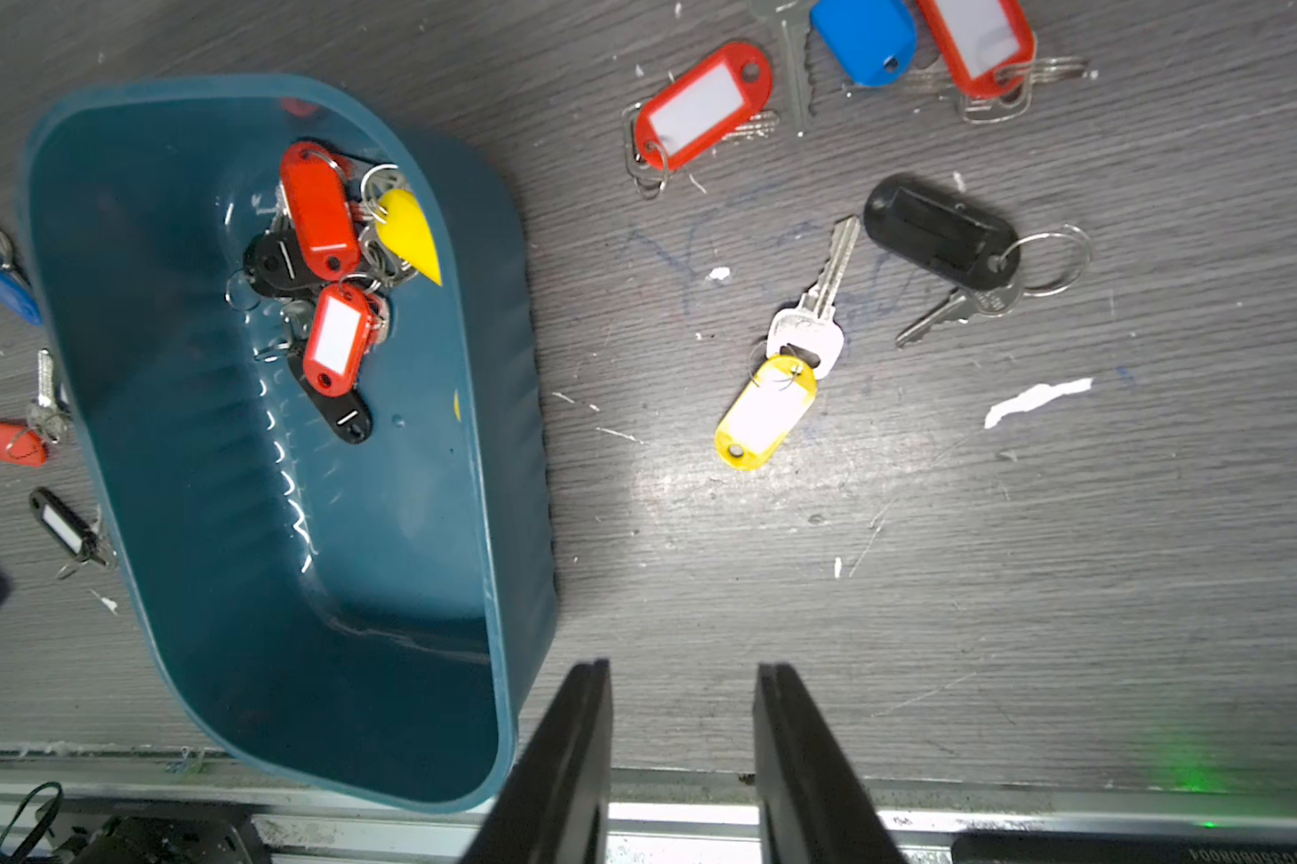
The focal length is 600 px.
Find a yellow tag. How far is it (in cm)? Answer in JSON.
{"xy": [774, 400], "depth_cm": 21.5}
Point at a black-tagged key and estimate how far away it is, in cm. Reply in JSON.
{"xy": [923, 222], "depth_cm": 18.9}
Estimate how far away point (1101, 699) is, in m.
0.220
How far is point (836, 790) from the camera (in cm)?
6.6
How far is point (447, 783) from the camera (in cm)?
22.6
